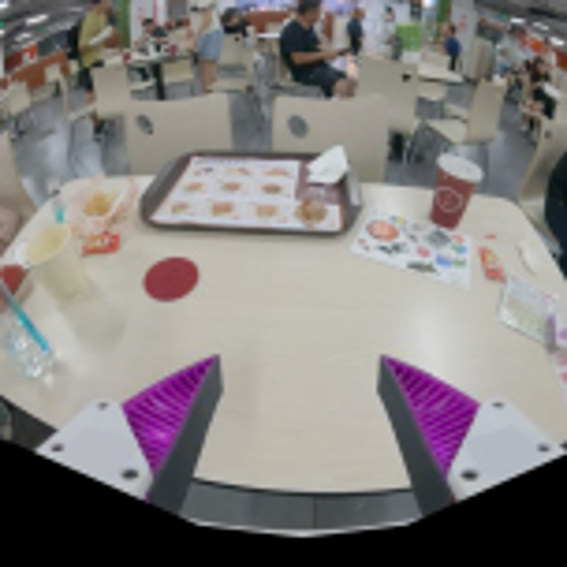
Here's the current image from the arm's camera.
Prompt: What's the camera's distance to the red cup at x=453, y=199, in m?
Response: Looks like 0.514 m.

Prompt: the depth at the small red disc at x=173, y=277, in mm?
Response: About 487 mm.

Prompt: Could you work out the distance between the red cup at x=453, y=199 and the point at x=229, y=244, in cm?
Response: Roughly 40.4 cm in a straight line.

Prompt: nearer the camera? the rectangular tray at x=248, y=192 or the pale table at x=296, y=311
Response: The pale table is closest.

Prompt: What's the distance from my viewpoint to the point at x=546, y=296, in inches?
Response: 17.1 in.

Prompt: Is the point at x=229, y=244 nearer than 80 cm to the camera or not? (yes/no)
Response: Yes.

